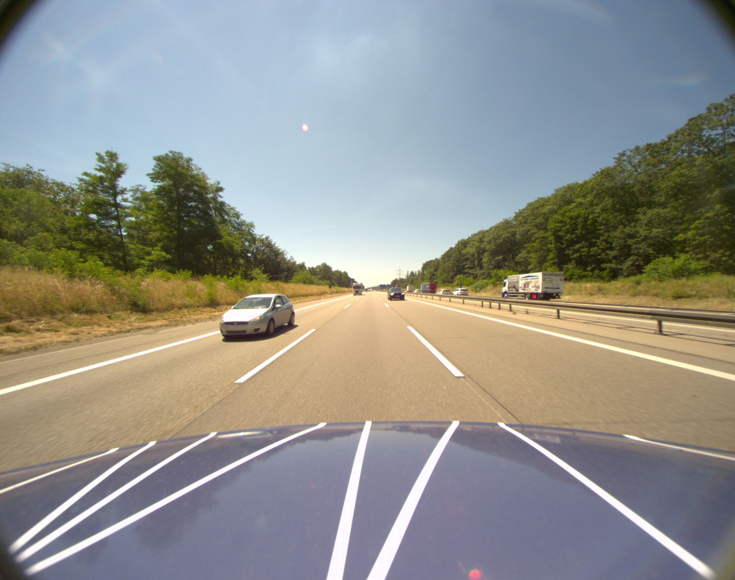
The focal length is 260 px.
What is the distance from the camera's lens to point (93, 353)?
7.89 m

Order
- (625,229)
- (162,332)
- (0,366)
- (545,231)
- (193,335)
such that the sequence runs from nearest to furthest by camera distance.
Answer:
(0,366) → (193,335) → (162,332) → (625,229) → (545,231)

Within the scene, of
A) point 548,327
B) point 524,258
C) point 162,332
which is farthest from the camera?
point 524,258

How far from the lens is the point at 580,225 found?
1928 inches

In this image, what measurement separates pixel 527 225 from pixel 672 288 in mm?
51778

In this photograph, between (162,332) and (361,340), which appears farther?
(162,332)

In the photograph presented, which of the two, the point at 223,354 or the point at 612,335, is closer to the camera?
the point at 223,354

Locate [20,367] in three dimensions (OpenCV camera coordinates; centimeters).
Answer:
(-867, 187, 643)

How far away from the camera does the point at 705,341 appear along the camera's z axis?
7028 millimetres

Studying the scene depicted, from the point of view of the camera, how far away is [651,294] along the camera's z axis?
26546 mm

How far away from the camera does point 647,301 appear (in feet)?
86.0

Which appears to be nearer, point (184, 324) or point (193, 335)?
point (193, 335)

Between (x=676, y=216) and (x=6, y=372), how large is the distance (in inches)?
2499

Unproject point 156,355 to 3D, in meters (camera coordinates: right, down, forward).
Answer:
(-6.28, 1.84, 7.62)

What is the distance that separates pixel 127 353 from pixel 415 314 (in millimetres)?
12975

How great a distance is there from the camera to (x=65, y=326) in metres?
9.98

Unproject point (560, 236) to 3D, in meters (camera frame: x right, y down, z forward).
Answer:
(39.40, -11.65, 52.99)

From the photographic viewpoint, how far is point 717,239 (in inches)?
1179

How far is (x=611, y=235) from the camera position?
47.4m

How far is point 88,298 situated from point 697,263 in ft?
162

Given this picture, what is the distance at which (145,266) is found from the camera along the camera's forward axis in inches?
1111

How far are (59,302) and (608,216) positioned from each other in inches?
2729

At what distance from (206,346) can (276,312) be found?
2.45 metres
